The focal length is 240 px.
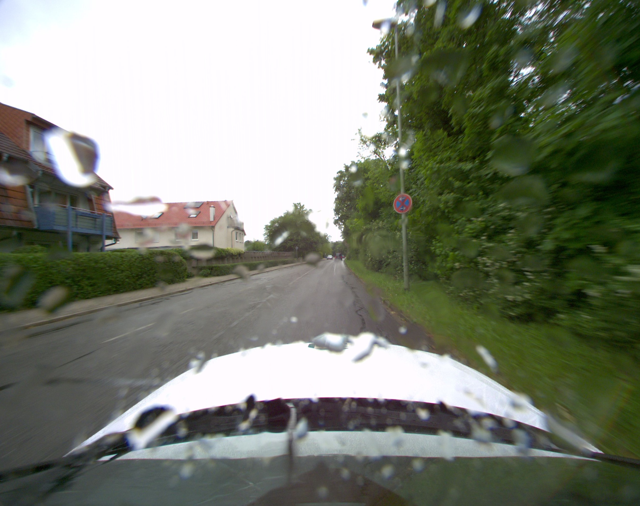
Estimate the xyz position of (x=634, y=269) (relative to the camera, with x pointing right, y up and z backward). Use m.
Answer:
(2.24, -0.13, -1.73)

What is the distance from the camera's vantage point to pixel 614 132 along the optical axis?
82.9 inches

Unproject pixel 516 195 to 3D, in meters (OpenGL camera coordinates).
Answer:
(3.22, 0.92, -4.03)

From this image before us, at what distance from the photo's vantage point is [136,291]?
11.0 m

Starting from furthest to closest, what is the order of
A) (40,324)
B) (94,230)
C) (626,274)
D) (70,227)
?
(94,230), (70,227), (40,324), (626,274)

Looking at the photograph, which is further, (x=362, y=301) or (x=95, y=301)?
(x=95, y=301)

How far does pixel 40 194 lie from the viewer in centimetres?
1198

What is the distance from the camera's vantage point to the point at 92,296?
9.56 m

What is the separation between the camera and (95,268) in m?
9.81

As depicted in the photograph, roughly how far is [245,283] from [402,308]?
9.72 m

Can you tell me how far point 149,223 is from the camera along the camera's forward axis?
102 ft

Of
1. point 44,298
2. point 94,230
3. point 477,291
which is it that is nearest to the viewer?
point 477,291

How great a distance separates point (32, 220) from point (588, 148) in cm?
1794

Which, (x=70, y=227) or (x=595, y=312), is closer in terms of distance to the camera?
(x=595, y=312)

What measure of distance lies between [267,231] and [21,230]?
48.1m

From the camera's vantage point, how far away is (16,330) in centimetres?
561

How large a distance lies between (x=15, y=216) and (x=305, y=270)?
1623cm

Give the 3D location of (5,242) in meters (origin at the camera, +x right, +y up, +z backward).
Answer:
(-14.05, 0.37, -10.53)

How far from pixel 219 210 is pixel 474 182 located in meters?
33.8

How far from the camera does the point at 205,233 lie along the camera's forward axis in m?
30.7

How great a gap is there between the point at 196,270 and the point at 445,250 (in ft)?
59.8

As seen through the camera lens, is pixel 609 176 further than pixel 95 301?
No

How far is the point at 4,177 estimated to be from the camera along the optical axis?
34.0 ft
